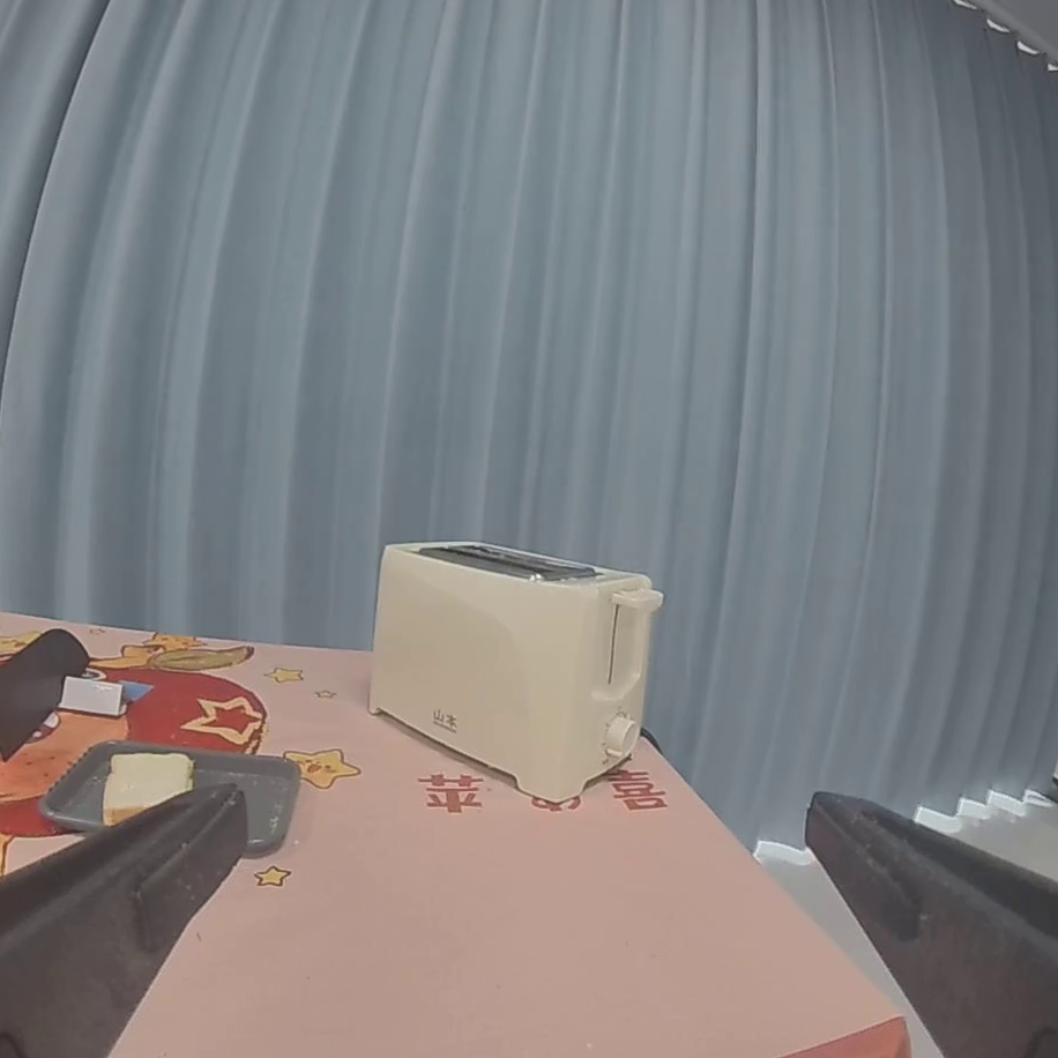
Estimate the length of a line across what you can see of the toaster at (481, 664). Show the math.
True size: about 23.7 cm
Edges: (373, 643), (644, 697)
Apparent size = sqrt((644 - 373)^2 + (697 - 643)^2) = 276 px
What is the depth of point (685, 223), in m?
1.248
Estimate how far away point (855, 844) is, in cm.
8.4
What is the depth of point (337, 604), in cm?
117.0
